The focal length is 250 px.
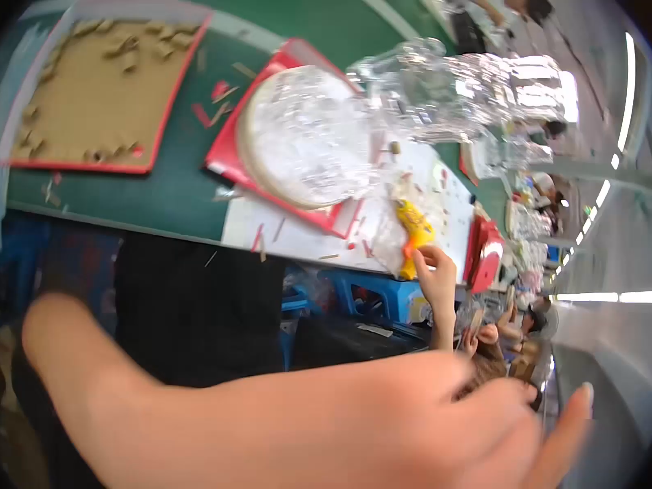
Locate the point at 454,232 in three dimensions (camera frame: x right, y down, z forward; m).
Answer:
(0.415, -0.040, 0.729)

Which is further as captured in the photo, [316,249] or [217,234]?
[316,249]

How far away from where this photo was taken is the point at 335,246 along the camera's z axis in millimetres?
427

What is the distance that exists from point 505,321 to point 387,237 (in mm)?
2120

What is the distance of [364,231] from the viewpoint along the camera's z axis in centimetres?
46.0

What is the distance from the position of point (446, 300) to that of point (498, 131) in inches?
28.06

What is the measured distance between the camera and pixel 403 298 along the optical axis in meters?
1.069

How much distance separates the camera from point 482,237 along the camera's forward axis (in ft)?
2.666

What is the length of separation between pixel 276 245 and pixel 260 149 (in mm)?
140

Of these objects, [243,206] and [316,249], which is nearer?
[243,206]

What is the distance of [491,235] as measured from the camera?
0.847 metres

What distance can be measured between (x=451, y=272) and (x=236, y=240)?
14.20 inches

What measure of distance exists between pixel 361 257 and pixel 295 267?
74.6 cm

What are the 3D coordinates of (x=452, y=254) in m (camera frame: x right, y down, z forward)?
(0.411, 0.028, 0.736)

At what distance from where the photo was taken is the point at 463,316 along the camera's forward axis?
1.067 metres

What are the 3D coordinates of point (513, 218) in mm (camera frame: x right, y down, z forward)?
(1247, -185, 1304)

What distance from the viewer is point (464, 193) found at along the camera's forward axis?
29.97 inches

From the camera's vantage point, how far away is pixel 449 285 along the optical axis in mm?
402

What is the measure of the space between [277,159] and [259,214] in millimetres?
82

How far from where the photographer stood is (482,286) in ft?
3.054
